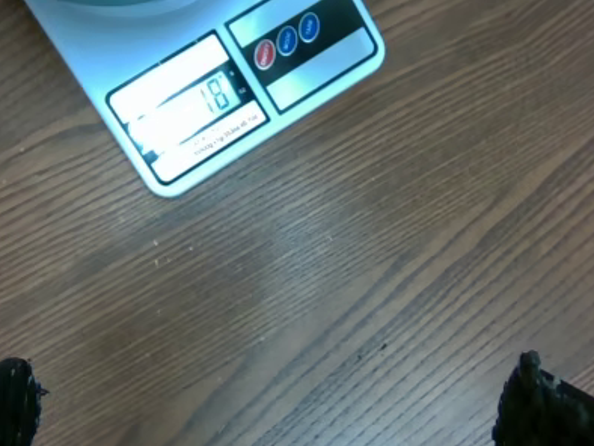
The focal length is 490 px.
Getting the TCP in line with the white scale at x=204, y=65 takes 3.8 centimeters to the left and 3.0 centimeters up.
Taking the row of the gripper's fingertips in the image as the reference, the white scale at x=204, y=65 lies above it.
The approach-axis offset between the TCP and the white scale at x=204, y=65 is 19.4 centimeters.
